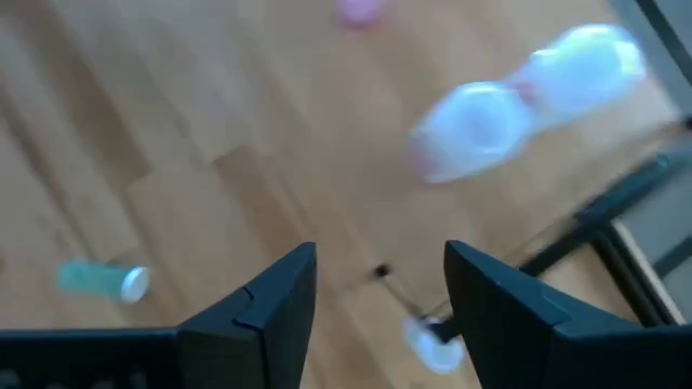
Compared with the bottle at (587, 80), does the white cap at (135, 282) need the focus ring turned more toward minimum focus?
No.
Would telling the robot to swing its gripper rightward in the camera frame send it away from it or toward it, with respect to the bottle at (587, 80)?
Toward it.
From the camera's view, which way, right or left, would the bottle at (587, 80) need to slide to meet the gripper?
Left.
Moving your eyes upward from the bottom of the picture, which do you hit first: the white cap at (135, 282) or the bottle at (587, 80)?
The white cap.
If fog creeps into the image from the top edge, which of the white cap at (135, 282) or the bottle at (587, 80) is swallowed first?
The bottle.
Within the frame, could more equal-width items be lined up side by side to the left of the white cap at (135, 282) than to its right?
No.
